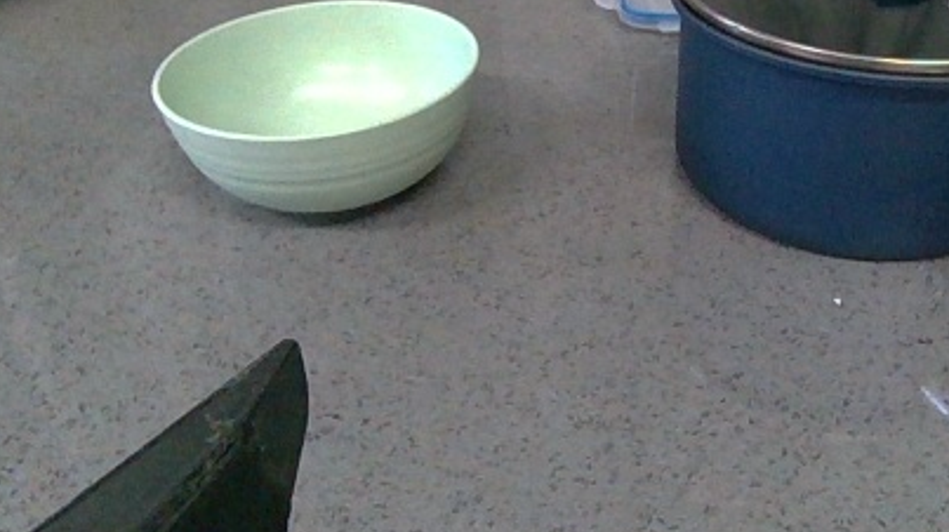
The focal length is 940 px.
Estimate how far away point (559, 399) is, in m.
0.303
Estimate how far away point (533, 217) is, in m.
0.391
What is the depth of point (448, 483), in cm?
27.4
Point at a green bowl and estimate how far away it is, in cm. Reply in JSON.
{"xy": [321, 104], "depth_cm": 44.8}
